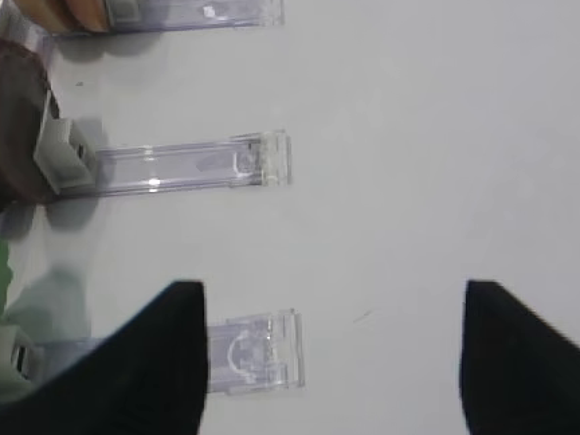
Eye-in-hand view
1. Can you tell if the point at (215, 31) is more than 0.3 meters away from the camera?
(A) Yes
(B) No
A
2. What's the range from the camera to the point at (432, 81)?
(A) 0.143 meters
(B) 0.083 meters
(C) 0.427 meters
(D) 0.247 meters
C
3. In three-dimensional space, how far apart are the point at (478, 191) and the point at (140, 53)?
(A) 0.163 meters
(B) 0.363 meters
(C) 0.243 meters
C
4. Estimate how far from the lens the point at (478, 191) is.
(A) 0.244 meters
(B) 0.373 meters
B
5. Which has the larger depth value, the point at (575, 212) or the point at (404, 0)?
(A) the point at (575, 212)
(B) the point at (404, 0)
B
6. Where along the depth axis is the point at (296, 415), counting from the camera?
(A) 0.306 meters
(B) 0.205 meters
A
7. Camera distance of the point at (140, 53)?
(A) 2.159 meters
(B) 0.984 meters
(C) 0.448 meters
C
